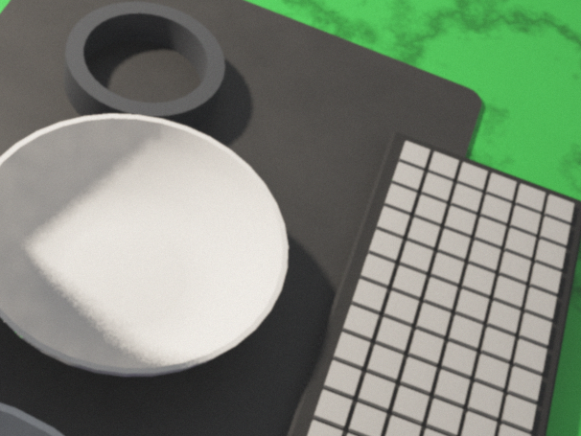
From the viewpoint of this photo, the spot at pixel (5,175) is 64.1 cm away.
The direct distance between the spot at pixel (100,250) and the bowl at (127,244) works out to 1.5 cm.
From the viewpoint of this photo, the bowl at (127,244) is 66.7 cm away.
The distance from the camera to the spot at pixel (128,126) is 67.5 cm.
